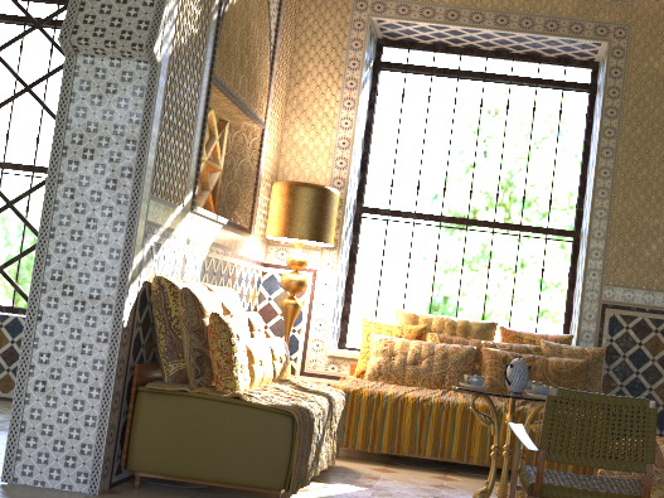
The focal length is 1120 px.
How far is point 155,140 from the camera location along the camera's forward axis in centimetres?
840

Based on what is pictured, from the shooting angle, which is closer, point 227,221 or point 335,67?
point 227,221

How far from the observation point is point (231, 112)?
1119 centimetres

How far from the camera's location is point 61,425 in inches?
318

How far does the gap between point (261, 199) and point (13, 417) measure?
487 cm

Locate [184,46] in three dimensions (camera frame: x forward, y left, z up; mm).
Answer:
(8854, 1152, 1595)

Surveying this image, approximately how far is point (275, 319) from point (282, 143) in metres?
2.06

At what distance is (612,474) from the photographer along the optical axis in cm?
1019

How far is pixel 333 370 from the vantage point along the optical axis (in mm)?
12879

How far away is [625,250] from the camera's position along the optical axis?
12551 mm

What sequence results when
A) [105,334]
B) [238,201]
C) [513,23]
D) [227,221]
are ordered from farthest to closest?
[513,23] > [238,201] > [227,221] > [105,334]

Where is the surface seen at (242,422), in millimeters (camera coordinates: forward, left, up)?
(8292, 650, -1273)

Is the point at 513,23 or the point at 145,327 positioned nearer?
the point at 145,327

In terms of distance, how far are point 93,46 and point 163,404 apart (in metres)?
2.65

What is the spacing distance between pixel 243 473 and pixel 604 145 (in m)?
6.44

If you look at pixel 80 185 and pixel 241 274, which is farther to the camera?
pixel 241 274

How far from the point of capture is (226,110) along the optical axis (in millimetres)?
11056

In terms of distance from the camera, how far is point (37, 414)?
319 inches

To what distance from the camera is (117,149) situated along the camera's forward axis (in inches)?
322

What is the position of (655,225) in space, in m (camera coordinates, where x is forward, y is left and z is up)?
(12.52, -3.70, 0.27)

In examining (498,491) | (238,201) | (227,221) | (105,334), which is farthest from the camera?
(238,201)

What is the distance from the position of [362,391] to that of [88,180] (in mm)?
4393

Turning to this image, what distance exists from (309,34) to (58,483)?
6.83 metres
